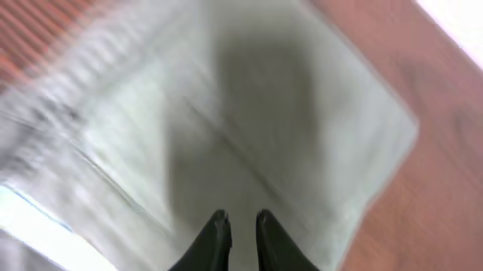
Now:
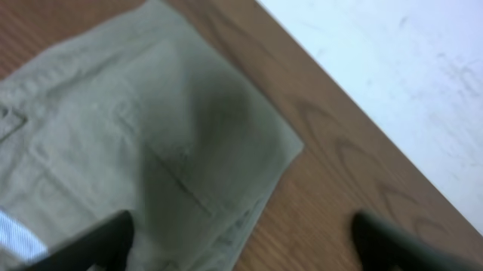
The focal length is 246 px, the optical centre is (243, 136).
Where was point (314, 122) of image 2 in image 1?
[425, 89]
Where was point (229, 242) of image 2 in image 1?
[326, 251]
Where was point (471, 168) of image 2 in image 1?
out of view
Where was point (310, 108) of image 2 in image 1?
[420, 70]
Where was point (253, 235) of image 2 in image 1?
[353, 242]
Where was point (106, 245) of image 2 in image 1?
on the gripper
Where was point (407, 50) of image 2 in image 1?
out of view
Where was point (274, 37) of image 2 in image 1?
out of view
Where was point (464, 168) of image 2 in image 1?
out of view
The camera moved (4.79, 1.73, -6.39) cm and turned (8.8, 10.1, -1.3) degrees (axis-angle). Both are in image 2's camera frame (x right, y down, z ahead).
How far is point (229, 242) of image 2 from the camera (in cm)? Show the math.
Same point in image 1: (326, 251)
Lens distortion: small
Corrected for the turn = (326, 251) rotated by (-8.8, -10.1, 1.3) degrees = (282, 296)
Parallax in y = 296 - 242 = 54 px
Pixels from centre = 296 - 136 = 160 px
Depth = (focal length * move down - pixels from centre * move ahead) / parallax = (246 * 1.73 - 160 * (-6.39)) / 54 = (425.58 - (-1022.4)) / 54 = 1447.98 / 54 = 26.8 cm
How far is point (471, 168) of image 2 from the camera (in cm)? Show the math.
Same point in image 1: out of view, so can't triangulate
Depth by eye: about 41.0 cm
